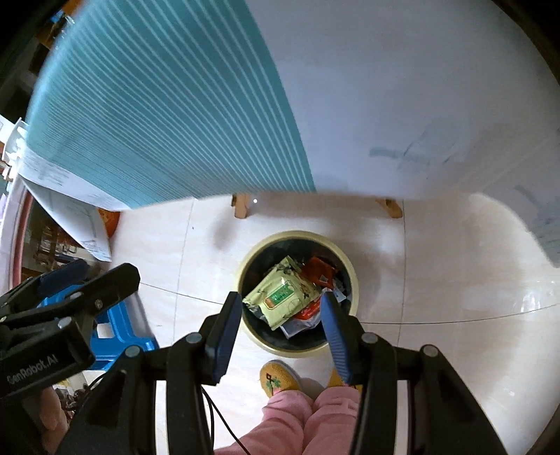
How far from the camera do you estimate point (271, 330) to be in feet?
1.438

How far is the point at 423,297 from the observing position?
1.687 feet

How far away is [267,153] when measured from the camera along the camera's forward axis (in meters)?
0.110

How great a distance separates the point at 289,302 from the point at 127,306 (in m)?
0.789

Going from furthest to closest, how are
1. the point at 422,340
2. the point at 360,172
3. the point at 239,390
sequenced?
the point at 239,390
the point at 422,340
the point at 360,172

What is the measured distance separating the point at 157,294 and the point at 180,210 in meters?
0.369

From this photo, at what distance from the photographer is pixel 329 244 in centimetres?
38.9

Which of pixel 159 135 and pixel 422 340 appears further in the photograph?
pixel 422 340

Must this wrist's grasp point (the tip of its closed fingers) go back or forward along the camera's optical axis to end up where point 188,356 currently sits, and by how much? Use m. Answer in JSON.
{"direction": "back", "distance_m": 0.064}

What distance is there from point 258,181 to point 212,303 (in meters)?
0.646

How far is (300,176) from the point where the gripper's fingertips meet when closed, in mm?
79

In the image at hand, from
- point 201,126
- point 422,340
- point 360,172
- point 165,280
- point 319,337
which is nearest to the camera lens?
point 201,126

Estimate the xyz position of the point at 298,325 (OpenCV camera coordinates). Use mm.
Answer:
(41, 190, 459)

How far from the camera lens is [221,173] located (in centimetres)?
13.8

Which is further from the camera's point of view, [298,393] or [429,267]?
[429,267]

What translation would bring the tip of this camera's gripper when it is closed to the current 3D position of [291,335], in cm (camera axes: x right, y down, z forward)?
(2.2, 16.9, 30.9)

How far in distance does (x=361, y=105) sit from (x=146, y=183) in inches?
6.92

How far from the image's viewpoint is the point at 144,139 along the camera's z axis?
9.7 centimetres

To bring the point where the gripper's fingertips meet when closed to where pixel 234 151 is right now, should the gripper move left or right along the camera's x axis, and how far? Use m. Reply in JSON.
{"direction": "left", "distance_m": 0.027}

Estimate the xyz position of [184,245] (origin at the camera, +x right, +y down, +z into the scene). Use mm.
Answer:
(-374, 17, 778)

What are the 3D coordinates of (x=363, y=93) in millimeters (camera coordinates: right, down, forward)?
(29, -51, 57)

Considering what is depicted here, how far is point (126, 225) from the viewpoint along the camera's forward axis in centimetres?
94.2

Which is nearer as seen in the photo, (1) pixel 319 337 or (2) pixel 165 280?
(1) pixel 319 337

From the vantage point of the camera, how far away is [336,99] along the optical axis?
2.50 inches

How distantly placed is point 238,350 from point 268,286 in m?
0.342

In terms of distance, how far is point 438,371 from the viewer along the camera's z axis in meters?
0.052

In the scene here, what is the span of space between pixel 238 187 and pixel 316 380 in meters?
0.615
